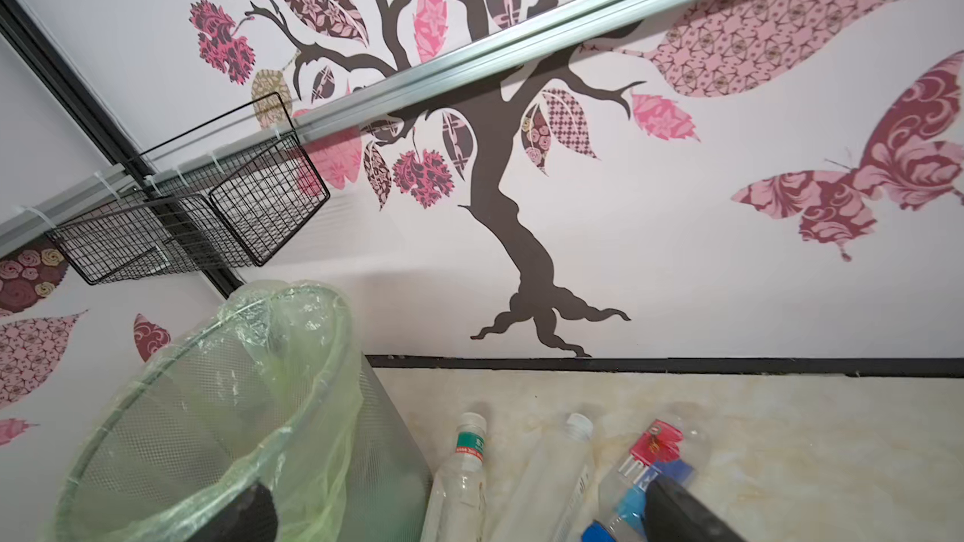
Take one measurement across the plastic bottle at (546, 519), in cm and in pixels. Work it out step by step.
True span ≈ 6.5 cm
Endpoints: (508, 504), (570, 529)
Span in pixels = sqrt((570 - 508)^2 + (529 - 504)^2) = 67 px
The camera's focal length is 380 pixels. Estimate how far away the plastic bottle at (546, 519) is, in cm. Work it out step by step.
Depth = focal length * true span / span in pixels = 380 * 6.5 / 67 = 36.9 cm
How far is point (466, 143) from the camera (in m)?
0.47
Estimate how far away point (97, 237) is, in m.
0.57
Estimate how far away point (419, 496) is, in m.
0.43
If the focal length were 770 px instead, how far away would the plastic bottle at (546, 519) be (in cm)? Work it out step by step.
Depth = focal length * true span / span in pixels = 770 * 6.5 / 67 = 74.7 cm
